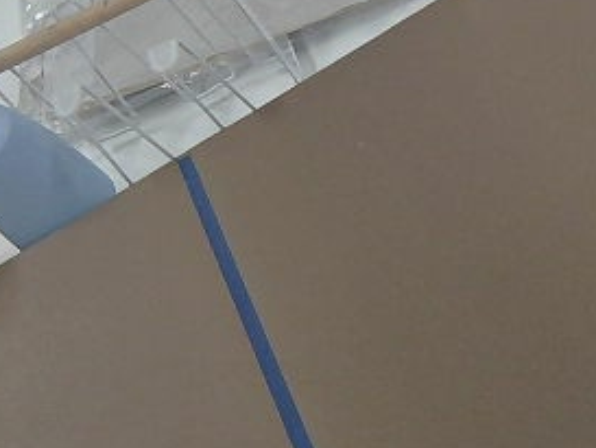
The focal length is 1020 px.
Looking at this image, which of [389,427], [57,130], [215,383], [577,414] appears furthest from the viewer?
[57,130]

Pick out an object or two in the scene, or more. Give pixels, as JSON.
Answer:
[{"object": "clear rack", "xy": [164, 36]}]

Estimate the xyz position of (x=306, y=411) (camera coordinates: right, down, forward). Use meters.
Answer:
(0.006, 0.103, 0.571)

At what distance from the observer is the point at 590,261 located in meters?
0.538

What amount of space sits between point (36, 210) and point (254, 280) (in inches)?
6.33

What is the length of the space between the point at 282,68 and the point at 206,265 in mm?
226

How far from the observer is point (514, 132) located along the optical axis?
1.927 ft

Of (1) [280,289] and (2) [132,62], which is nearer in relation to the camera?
(1) [280,289]

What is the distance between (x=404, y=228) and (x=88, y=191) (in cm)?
22.9

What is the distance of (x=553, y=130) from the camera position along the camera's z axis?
1.896 ft

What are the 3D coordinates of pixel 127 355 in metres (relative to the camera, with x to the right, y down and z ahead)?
(-0.100, 0.077, 0.631)

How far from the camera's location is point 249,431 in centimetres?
57.9

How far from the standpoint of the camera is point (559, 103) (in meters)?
0.583

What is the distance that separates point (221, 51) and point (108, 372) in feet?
0.970

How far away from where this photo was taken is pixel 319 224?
61.4 centimetres

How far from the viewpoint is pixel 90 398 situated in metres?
0.628

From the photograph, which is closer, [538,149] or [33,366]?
[538,149]

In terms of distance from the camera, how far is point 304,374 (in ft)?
1.901
